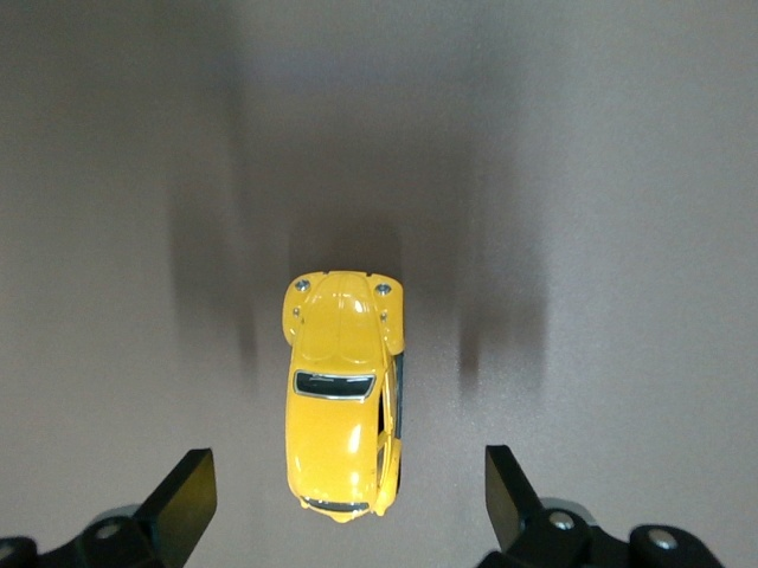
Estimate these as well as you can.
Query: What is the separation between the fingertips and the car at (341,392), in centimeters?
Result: 3.5 cm
